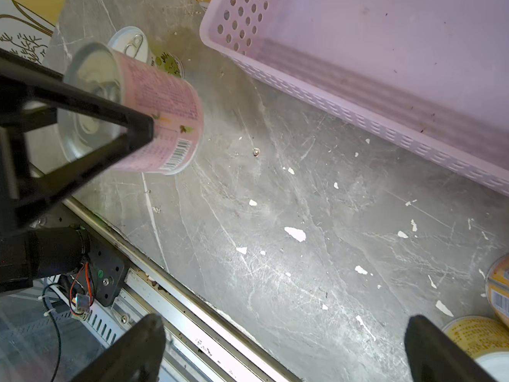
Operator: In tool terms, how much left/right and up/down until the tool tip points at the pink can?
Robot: Left: 0.109 metres, then up: 0.072 metres.
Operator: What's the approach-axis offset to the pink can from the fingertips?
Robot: 0.107 metres.
